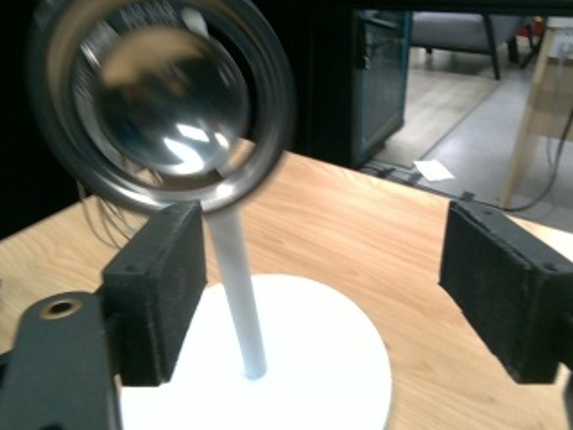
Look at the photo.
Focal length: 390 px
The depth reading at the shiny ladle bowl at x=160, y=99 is 17.1 centimeters.
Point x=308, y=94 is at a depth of 146.8 centimeters.
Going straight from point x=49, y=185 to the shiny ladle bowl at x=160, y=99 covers 117.7 centimeters.
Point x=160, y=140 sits 17.7 centimeters from the camera.
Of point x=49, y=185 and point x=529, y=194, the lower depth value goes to point x=49, y=185.
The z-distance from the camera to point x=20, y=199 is 111.7 centimeters.
